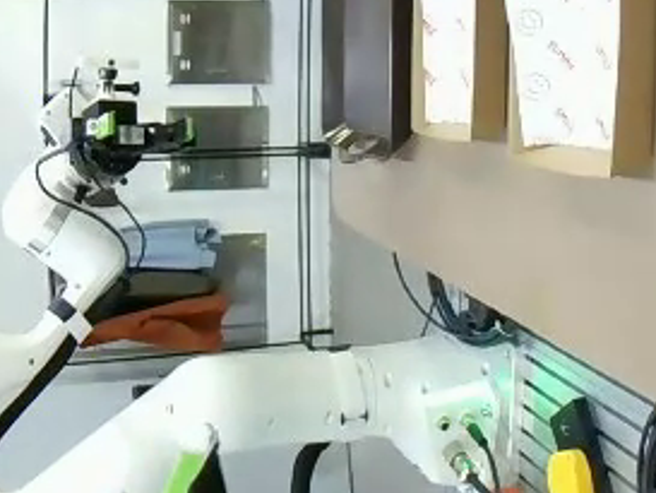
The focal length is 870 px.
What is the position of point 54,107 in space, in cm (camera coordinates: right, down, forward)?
(-34.1, -16.8, 103.6)

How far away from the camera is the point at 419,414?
38.88 inches

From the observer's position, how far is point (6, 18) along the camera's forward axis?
3737 millimetres

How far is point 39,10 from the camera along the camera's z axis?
12.363 ft

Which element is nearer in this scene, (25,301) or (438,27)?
(438,27)

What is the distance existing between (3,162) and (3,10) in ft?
2.264

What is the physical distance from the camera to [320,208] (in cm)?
425.5

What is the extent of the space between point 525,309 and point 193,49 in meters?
3.564

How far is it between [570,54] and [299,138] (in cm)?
369.1

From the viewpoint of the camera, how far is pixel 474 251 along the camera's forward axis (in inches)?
28.04

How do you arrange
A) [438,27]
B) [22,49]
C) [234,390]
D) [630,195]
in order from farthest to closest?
[22,49] > [234,390] > [438,27] > [630,195]

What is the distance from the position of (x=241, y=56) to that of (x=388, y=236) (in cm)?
325.2

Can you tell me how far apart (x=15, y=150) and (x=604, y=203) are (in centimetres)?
375.2

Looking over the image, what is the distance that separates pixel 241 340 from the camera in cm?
430.3

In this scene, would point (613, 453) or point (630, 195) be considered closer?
point (630, 195)

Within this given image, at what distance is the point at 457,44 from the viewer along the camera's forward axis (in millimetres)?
684

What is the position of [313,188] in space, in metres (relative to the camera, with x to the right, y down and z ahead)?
(-0.073, -0.278, 4.229)

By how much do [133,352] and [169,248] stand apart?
51.2cm

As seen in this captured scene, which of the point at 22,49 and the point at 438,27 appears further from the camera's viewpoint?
the point at 22,49

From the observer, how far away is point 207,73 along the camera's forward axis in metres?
4.011

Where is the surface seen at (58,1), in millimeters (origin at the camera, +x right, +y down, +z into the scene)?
(-1255, -1101, 3776)

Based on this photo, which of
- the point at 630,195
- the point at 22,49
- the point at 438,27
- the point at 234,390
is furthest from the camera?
the point at 22,49

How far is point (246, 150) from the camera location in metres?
4.126
